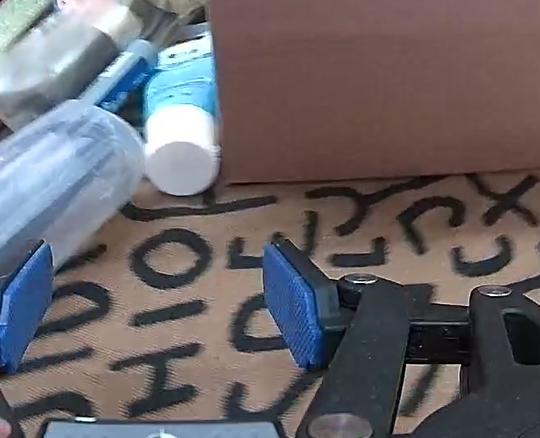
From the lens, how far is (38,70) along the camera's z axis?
25.9 centimetres

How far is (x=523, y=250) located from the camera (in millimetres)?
218

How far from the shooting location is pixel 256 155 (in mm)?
236

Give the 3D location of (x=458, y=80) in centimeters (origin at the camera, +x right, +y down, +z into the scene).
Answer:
(6.9, -4.7, 21.2)

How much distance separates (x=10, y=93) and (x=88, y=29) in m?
0.053

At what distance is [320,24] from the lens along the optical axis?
0.194m

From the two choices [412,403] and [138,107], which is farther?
[138,107]

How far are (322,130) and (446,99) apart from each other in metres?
0.048

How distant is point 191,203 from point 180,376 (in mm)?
77

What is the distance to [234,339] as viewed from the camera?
197 mm

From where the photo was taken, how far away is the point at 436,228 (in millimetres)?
228

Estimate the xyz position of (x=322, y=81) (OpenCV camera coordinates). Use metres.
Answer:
(0.019, -0.047, 0.211)

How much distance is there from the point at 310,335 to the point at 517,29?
149mm

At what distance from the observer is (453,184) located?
24.3cm

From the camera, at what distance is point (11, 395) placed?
179mm

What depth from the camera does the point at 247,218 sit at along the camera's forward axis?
0.768 feet

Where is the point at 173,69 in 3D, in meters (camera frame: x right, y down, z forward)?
(-0.045, -0.070, 0.280)

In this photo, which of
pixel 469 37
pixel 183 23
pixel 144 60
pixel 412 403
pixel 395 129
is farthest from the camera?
pixel 183 23

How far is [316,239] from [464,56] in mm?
84

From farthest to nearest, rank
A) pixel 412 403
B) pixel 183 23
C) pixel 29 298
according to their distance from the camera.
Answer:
pixel 183 23, pixel 412 403, pixel 29 298

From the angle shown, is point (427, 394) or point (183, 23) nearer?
point (427, 394)

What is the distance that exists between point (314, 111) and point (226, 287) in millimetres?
70
